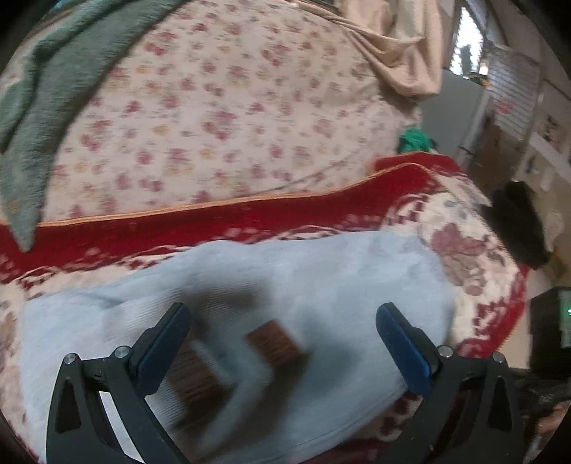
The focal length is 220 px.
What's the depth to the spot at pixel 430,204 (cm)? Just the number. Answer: 43.6
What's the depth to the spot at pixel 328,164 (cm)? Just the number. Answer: 49.0
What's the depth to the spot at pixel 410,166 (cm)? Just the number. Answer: 50.7
